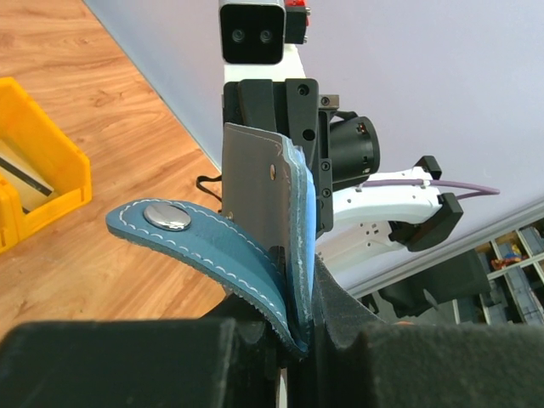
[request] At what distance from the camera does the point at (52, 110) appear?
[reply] About 24.3 inches.
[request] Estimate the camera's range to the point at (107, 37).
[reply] Estimated at 32.2 inches.
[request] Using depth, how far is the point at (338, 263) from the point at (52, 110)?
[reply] Roughly 20.7 inches.
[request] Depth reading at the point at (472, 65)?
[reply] Its depth is about 27.4 inches.
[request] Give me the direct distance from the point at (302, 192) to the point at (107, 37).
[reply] Just about 34.9 inches.
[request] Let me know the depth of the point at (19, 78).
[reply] Its depth is about 23.7 inches.
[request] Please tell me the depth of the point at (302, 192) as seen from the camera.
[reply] Looks like 3.5 inches.
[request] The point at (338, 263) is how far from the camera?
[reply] Around 23.1 inches.
